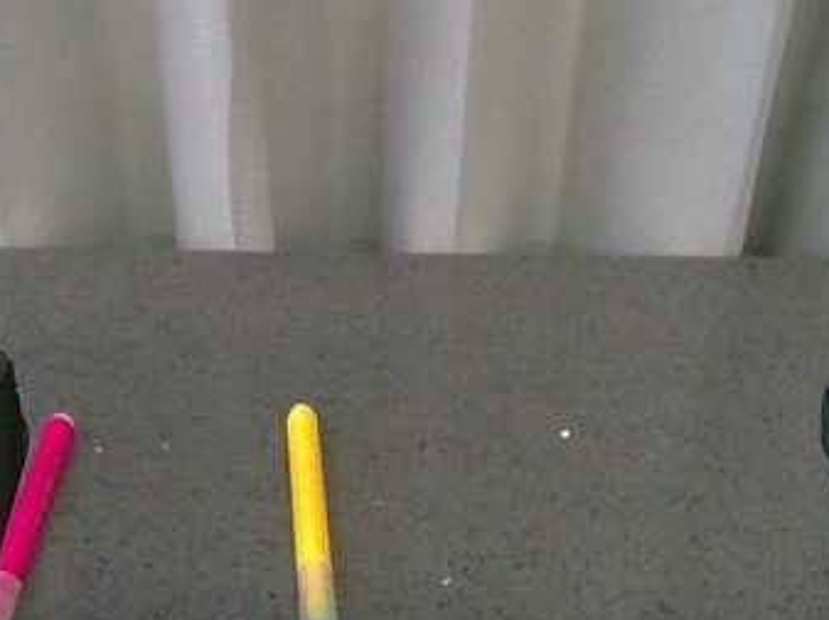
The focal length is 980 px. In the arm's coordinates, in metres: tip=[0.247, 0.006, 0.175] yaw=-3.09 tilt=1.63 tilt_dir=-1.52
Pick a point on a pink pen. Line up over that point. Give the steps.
Pink pen: pixel (28, 530)
Spot straight below the gripper: below the image
Error right in the image ≈ -0.152 m
Error up in the image ≈ 0.237 m
Image right, in the arm's axes = (cos(yaw), sin(yaw)) = (cos(-3.09), sin(-3.09)) = (-0.999, -0.052)
Image up, in the arm's axes = (-sin(yaw), cos(yaw)) = (0.052, -0.999)
Move = error right × image right + error up × image up = -0.152 × (-0.999, -0.052) + 0.237 × (0.052, -0.999) = (0.164, -0.229) m
Target = tip + move = (0.247, 0.006) + (0.164, -0.229) = (0.411, -0.223) m
Length of the move = √(0.164² + (-0.229)²) = 0.282 m
Already lined up (within 0.02 m)? 0.282 ≥ 0.02, so no
